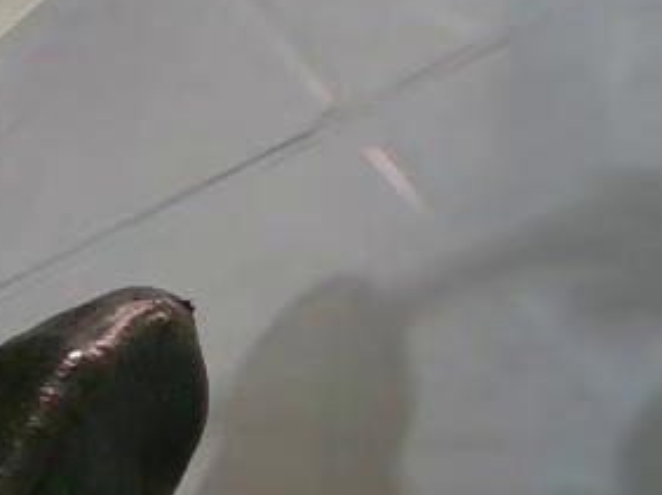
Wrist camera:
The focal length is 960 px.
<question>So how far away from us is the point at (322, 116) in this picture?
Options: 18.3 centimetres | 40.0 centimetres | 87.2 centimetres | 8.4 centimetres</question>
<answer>18.3 centimetres</answer>
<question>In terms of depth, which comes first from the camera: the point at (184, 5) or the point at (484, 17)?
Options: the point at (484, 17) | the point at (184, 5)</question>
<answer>the point at (484, 17)</answer>
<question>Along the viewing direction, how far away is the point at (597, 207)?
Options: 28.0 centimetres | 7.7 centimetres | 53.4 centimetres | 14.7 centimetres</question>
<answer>14.7 centimetres</answer>
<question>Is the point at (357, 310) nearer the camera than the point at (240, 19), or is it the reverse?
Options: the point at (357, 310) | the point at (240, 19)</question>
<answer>the point at (357, 310)</answer>
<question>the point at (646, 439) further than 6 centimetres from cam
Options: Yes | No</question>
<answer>Yes</answer>
